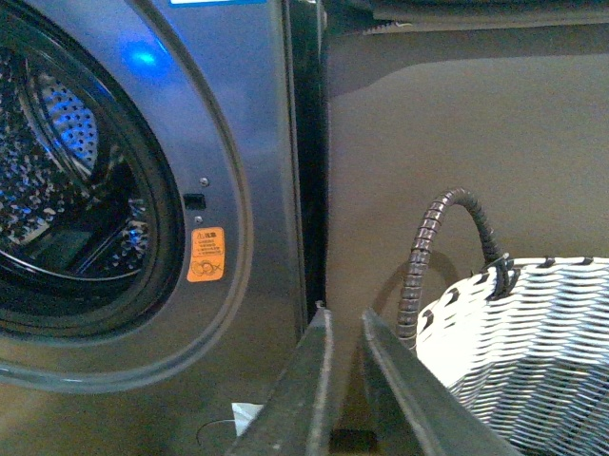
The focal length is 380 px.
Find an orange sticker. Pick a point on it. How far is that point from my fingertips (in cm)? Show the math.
Where the fingertips would meet: pixel (334, 317), depth ≈ 10.0 cm
Orange sticker: pixel (206, 253), depth ≈ 35.4 cm
Forward = object depth - fingertip depth = 35.4 - 10.0 = 25.4 cm
Right of the fingertips ≈ -9.9 cm
Down from the fingertips ≈ -0.3 cm
Total distance = sqrt(forward^2 + right^2 + down^2) = sqrt(25.4^2 + (-9.9)^2 + (-0.3)^2) = 27.3 cm
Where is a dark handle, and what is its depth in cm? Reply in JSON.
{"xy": [429, 222], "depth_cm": 21.6}
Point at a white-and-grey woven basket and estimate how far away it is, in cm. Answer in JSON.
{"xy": [532, 343], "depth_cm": 35.1}
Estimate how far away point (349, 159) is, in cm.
31.9
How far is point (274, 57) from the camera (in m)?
0.258
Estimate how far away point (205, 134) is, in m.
0.293
